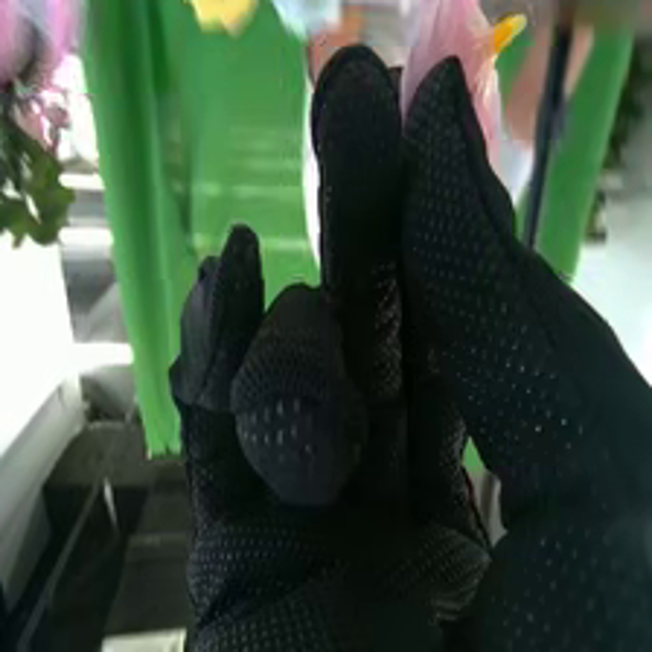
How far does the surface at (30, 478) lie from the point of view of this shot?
233.3cm

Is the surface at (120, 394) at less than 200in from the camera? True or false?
true

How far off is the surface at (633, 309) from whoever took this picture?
224.6cm

